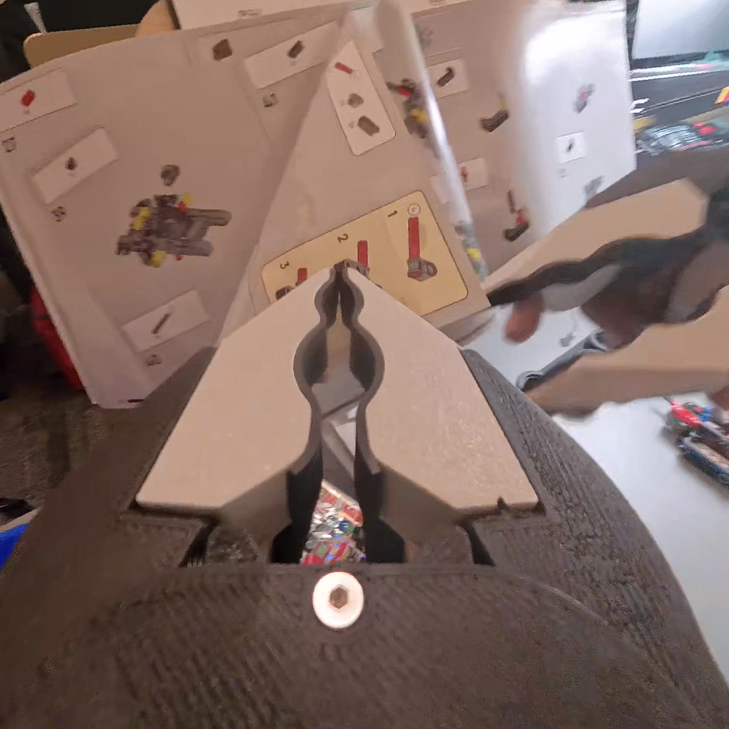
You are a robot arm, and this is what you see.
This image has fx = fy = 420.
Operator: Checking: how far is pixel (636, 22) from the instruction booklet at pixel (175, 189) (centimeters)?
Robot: 55.7 cm
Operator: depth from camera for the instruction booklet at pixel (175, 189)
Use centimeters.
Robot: 21.1 cm
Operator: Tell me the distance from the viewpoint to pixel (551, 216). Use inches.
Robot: 12.6 in
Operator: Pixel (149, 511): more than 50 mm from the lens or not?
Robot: yep
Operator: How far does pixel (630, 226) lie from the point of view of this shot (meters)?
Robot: 0.164 m
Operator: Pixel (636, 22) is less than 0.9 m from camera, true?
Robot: yep
